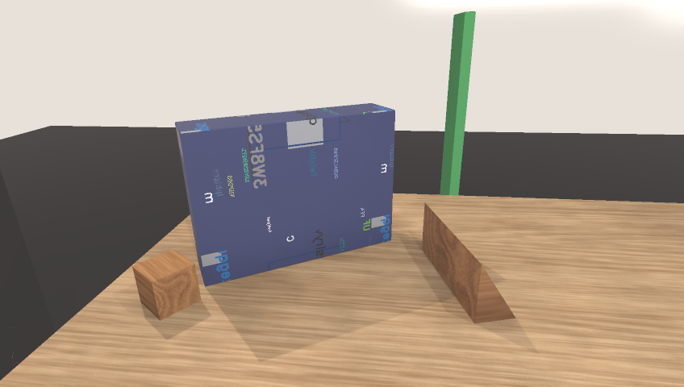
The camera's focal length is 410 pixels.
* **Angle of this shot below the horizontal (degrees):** 22
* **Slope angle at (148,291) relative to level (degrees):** 90
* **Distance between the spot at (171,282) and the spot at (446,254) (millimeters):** 220
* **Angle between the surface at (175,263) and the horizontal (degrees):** 0
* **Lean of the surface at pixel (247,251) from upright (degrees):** 0
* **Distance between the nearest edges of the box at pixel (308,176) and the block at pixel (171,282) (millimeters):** 11
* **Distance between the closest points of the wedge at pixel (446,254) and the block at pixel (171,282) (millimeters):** 204
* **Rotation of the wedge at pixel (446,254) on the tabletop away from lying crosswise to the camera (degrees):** 80
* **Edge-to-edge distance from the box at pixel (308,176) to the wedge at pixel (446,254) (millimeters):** 33
